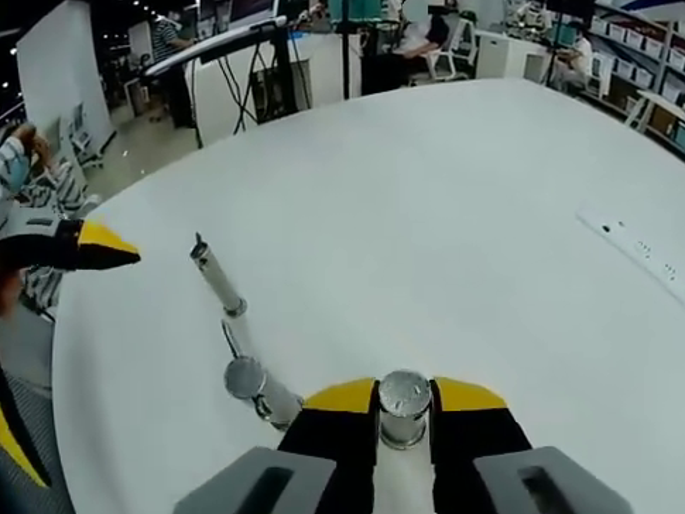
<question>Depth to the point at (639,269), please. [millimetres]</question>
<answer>184</answer>
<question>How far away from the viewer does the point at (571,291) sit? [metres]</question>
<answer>0.186</answer>
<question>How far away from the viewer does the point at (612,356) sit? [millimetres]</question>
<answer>141</answer>
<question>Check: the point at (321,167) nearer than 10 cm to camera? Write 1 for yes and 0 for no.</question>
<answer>0</answer>
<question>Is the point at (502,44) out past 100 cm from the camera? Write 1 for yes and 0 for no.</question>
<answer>1</answer>
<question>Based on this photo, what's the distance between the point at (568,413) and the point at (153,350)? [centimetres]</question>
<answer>29.6</answer>
